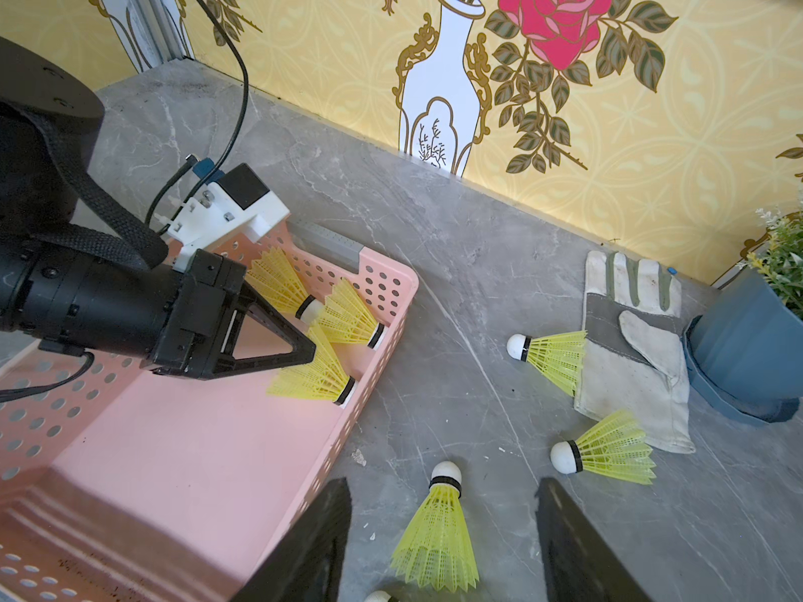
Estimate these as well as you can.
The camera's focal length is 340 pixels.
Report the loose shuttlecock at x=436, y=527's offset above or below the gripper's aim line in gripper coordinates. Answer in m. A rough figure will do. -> down 0.17 m
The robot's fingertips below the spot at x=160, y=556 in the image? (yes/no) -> no
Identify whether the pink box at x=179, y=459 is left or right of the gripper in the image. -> left
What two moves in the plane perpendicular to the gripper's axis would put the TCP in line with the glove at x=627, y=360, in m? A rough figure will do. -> right 0.23 m, down 0.15 m
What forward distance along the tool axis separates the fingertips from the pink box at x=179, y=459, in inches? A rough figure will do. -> ~5 in
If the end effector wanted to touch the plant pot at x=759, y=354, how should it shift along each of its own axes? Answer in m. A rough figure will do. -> right 0.32 m, down 0.11 m, forward 0.23 m
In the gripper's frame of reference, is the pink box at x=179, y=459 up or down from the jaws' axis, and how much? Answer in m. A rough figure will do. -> down 0.14 m
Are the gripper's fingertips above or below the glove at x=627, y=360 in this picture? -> below
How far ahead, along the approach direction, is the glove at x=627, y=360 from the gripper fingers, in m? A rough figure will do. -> ~0.28 m
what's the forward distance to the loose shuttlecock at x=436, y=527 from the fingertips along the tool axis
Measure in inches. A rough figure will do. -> ~4 in
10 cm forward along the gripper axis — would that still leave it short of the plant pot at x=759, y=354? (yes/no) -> yes
